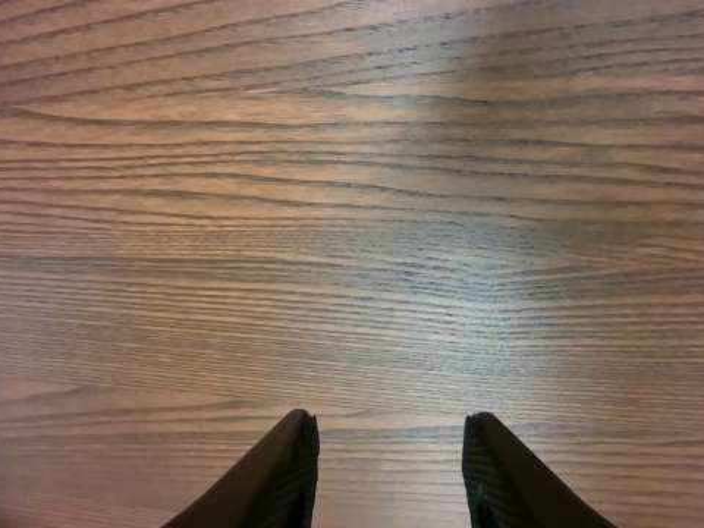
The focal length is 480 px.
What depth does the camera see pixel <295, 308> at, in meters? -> 0.23 meters.
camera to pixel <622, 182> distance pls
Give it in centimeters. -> 16 centimeters.
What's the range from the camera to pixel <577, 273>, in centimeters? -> 18 centimeters.
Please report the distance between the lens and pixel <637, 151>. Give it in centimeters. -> 16 centimeters.
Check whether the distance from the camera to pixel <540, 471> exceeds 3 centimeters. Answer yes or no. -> Yes.
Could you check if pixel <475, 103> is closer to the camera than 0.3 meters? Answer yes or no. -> Yes.
